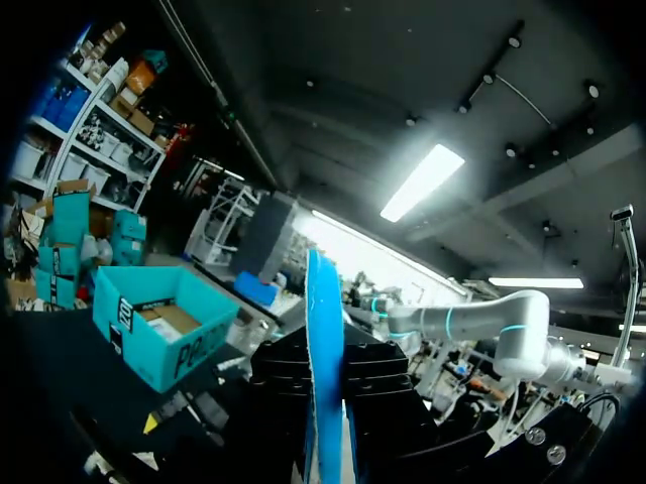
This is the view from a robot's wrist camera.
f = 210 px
<question>Between the surface at (253,283) and the surface at (211,333), which is at greater depth?</question>
<answer>The surface at (253,283)</answer>
<question>closer to camera: the surface at (246,128) or the surface at (260,74)?</question>
<answer>The surface at (260,74)</answer>
<question>Which lies at the greater depth: the surface at (231,195) or the surface at (316,102)?</question>
<answer>The surface at (231,195)</answer>
<question>how far away is the surface at (222,127) from the camera in this shot
Report lengths in m. A rough figure will do.</question>
<answer>Around 2.9 m</answer>
<question>Distance from the surface at (316,102) to the surface at (246,128) in m? A rough figure will do.</question>
<answer>Around 1.4 m</answer>
